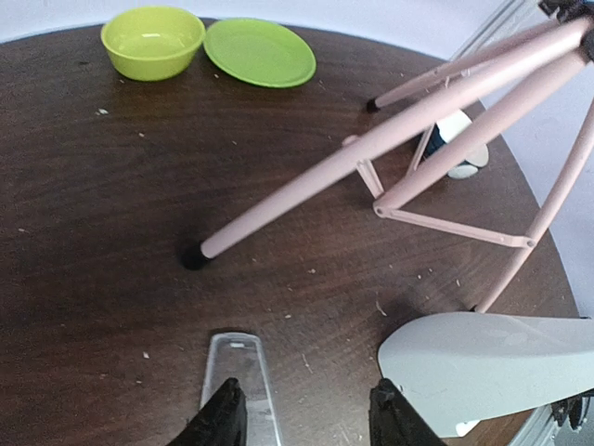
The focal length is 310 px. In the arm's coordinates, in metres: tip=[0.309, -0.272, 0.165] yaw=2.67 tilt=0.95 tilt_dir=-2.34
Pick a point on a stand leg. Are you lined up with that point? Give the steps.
Stand leg: at (558, 199)
Going straight down, the gripper lands at: (234, 382)
Offset right in the image ≈ 0.188 m
Offset up in the image ≈ 0.109 m
Image right, in the arm's axes = (cos(yaw), sin(yaw)) = (cos(2.67), sin(2.67)) = (-0.891, 0.454)
Image up, in the arm's axes = (-sin(yaw), cos(yaw)) = (-0.454, -0.891)
Move = offset right × image right + offset up × image up = 0.188 × (-0.891, 0.454) + 0.109 × (-0.454, -0.891) = (-0.217, -0.012) m
Target = tip + move = (0.309, -0.272) + (-0.217, -0.012) = (0.092, -0.284) m
Distance to move = √((-0.217)² + (-0.012)²) = 0.217 m
Lined up (within 0.02 m)? 0.217 ≥ 0.02, so no
